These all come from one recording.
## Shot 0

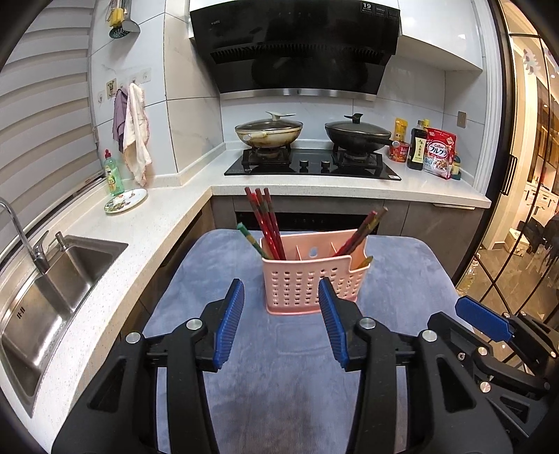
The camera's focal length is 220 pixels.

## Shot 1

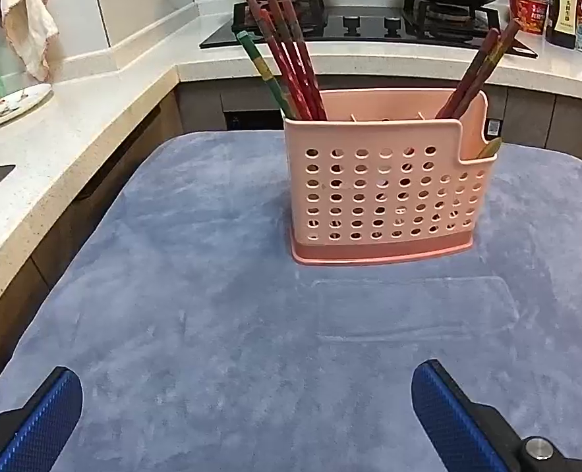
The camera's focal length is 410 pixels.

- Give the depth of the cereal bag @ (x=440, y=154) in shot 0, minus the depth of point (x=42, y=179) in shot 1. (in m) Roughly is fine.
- 0.42 m
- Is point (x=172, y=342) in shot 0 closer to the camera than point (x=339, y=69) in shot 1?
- Yes
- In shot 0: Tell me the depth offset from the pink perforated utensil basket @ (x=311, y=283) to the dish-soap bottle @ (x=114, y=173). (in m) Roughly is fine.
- ~0.39 m
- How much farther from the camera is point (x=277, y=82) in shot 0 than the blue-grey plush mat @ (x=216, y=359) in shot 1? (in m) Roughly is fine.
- 0.65 m
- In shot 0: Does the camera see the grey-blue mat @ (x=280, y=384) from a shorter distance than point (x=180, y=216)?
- Yes
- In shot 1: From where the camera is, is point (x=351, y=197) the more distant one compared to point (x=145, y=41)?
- No
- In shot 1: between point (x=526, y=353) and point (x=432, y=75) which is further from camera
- Point (x=432, y=75)
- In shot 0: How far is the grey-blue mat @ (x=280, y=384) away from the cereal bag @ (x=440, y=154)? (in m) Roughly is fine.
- ~1.20 m
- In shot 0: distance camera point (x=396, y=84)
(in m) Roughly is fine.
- ~0.94 m
